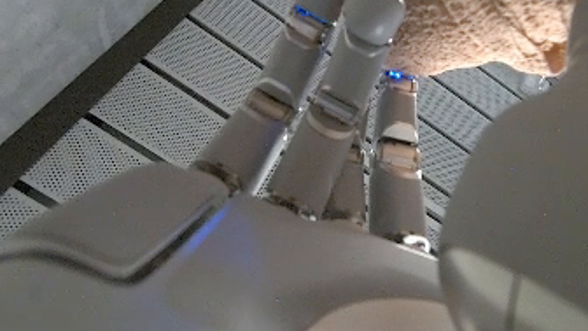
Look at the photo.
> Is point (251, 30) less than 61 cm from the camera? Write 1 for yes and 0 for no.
0
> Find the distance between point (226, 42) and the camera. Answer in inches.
Approx. 49.8 in
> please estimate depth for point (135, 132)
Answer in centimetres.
Approx. 111.4 cm
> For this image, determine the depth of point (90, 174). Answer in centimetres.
Approx. 105.9 cm
